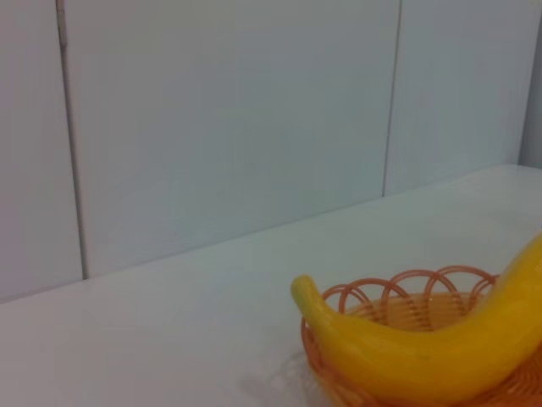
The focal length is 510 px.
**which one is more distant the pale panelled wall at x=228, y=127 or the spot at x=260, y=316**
It would be the pale panelled wall at x=228, y=127.

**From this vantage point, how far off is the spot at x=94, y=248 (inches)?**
About 16.2 in from the camera.

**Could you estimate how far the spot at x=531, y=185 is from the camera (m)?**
Somewhere near 0.720 m.

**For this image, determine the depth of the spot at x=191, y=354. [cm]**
About 32.1 cm from the camera.

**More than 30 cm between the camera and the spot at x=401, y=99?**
Yes.

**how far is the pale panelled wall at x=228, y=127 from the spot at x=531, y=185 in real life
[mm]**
I get 477 mm.

